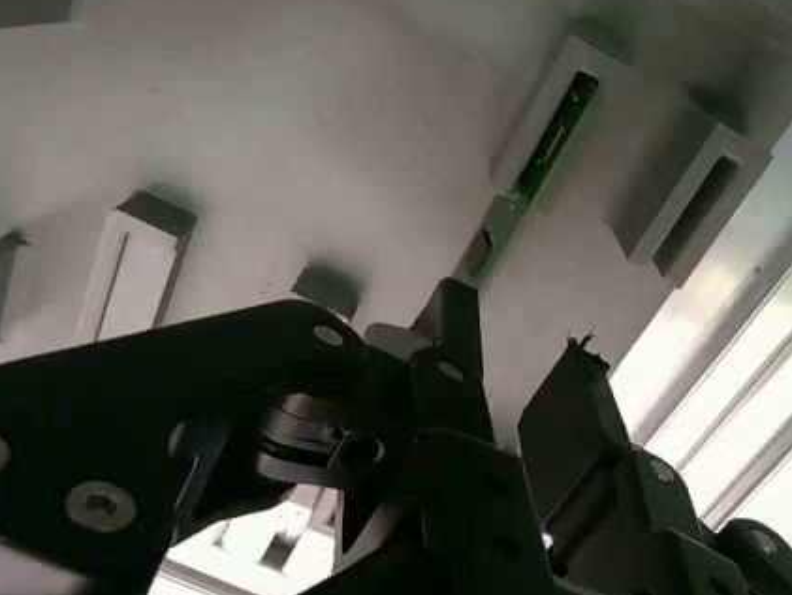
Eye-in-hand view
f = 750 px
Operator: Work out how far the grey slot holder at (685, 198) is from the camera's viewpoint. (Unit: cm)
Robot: 16.5 cm
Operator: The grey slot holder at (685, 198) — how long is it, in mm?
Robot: 33 mm
